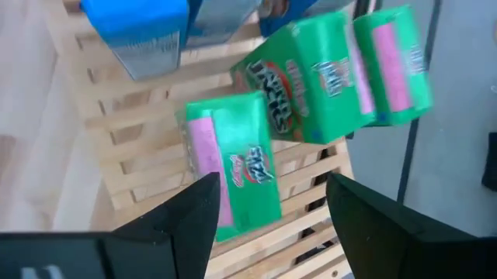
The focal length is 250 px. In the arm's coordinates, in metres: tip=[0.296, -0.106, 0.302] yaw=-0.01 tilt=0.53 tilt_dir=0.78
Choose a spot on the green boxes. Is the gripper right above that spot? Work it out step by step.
Green boxes: pixel (248, 184)
Going straight down, the gripper lands at: (249, 175)
Offset right in the picture ≈ 0.000 m
Offset up in the picture ≈ -0.005 m
Picture right, in the arm's axes = (cos(yaw), sin(yaw)) = (cos(-0.01), sin(-0.01)) = (1.000, -0.010)
Picture up, in the arm's axes = (-sin(yaw), cos(yaw)) = (0.010, 1.000)
Move = offset right * picture right + offset up * picture up = 0.000 * (1.000, -0.010) + (-0.005) * (0.010, 1.000) = (0.000, -0.005) m
Goal = tip + move = (0.296, -0.106) + (0.000, -0.005) = (0.296, -0.111) m
Length of the move = sqrt(0.000^2 + (-0.005)^2) = 0.005 m
Lined up (within 0.02 m)? 0.005 < 0.02, so yes
